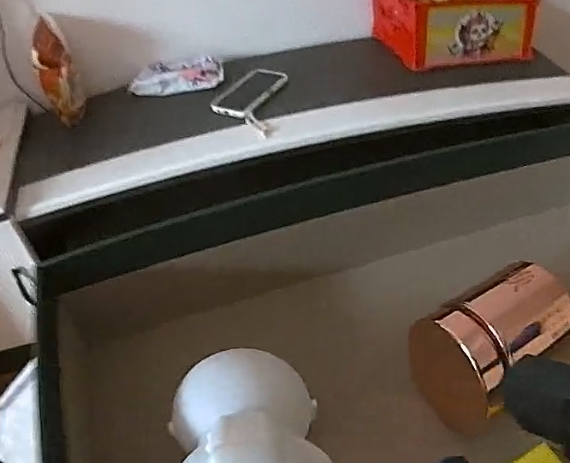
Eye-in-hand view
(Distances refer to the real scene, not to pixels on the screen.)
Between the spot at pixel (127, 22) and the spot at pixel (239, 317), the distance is 96.4cm.
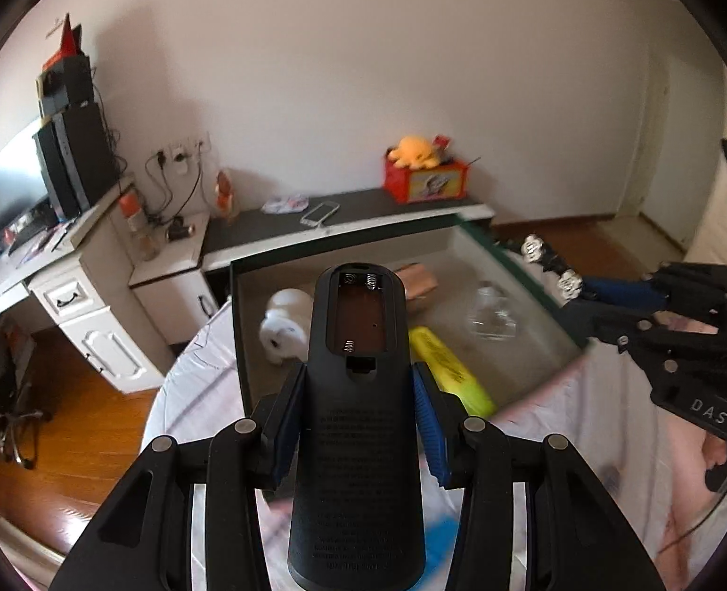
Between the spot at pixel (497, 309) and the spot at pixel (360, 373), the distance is 22.0cm.
